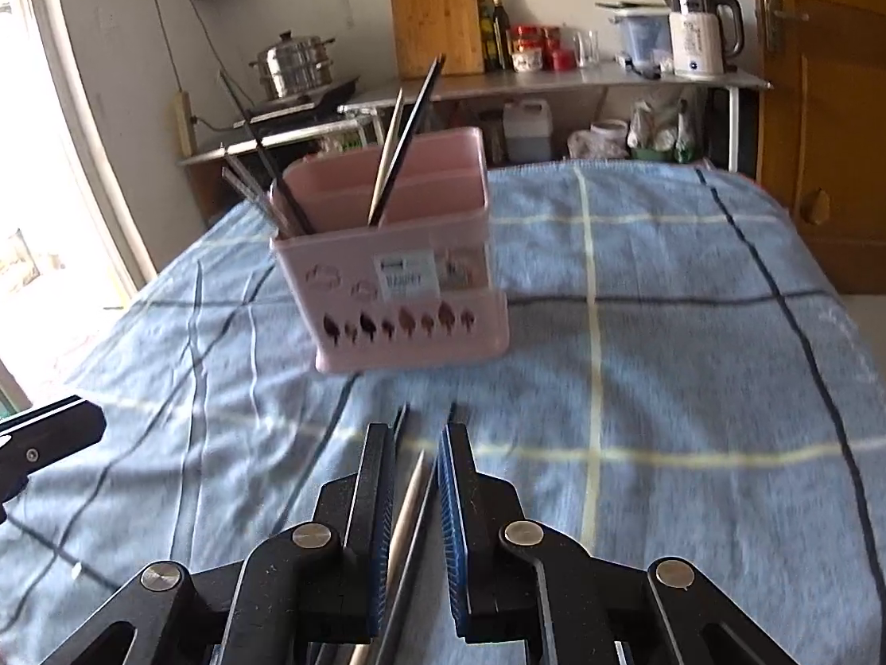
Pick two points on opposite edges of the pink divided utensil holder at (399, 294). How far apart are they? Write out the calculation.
Physical span ≈ 13.7 cm
Opposite edges: (283, 272), (487, 241)
Span in the image = √((487 - 283)² + (272 - 241)²) = 206 px
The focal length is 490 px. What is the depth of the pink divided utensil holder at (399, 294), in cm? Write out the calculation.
Distance from the camera = focal length × physical span / span in the image = 490 × 13.7 / 206 = 32.6 cm
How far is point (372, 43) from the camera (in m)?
1.59
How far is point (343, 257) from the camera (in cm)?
31.2
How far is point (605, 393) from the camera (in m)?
0.28
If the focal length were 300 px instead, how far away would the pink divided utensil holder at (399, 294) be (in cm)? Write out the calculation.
Distance from the camera = focal length × physical span / span in the image = 300 × 13.7 / 206 = 20.0 cm
